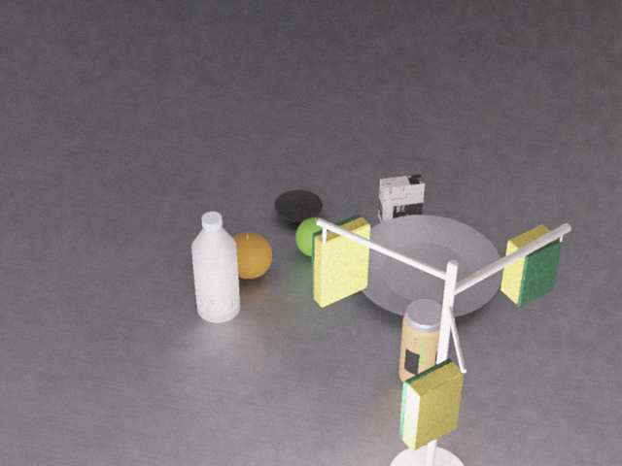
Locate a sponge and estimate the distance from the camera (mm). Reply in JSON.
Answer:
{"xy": [339, 262], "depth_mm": 1426}

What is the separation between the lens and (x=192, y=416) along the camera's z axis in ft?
5.525

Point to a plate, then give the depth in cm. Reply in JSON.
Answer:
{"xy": [434, 250], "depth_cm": 194.5}

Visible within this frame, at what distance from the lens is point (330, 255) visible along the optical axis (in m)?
1.409

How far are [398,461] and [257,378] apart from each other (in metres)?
0.265

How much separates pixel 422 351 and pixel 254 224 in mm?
471

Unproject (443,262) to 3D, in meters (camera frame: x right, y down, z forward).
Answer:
(0.224, 0.050, 1.923)

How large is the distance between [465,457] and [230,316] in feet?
1.453

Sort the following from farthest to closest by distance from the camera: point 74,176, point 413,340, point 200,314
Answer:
point 74,176, point 200,314, point 413,340

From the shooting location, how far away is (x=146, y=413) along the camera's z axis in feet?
5.538

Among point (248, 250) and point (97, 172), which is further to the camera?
point (97, 172)

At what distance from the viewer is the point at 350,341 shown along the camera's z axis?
179.5 cm

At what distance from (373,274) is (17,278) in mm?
594

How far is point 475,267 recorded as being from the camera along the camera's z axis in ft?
6.264

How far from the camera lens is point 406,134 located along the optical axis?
7.207 ft

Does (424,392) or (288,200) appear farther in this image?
(288,200)

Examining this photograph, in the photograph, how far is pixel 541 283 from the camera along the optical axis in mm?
1457

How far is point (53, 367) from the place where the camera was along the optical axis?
1755 mm

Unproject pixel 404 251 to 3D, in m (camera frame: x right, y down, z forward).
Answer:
(0.160, 0.032, 1.943)
